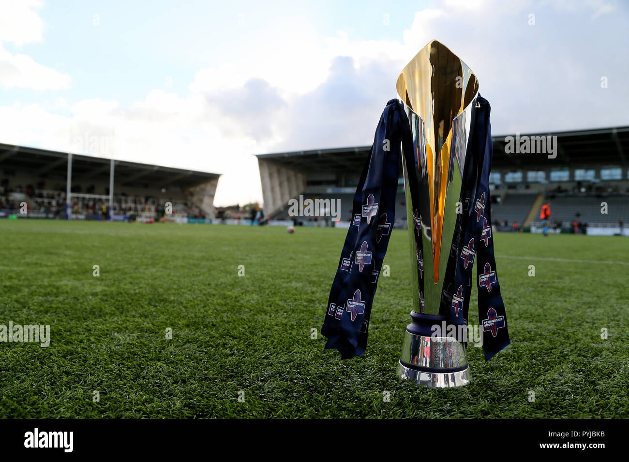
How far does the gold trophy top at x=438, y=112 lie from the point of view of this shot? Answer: The depth is 91.9 centimeters.
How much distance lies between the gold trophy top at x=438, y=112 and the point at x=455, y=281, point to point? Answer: Somewhere around 31.8 centimeters.
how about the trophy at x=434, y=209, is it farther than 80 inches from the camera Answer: Nope
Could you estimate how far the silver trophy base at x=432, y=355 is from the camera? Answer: Somewhere near 92.0 centimeters.
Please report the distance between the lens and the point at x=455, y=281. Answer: Close to 93.2 centimeters.
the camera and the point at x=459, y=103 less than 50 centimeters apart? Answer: Nope
